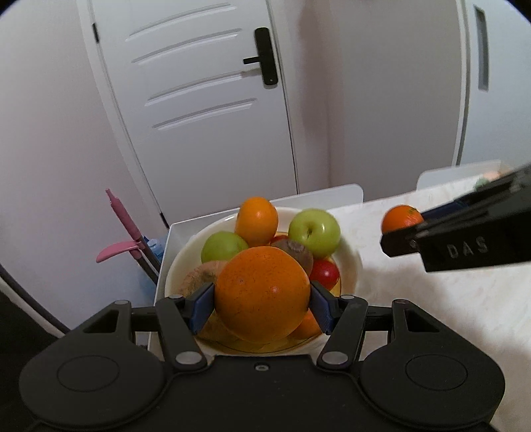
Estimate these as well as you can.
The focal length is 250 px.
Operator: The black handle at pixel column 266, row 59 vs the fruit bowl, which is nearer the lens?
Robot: The fruit bowl
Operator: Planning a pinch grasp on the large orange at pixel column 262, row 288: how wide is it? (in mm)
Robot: Approx. 53 millimetres
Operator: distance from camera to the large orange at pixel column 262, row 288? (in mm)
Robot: Approx. 124 millimetres
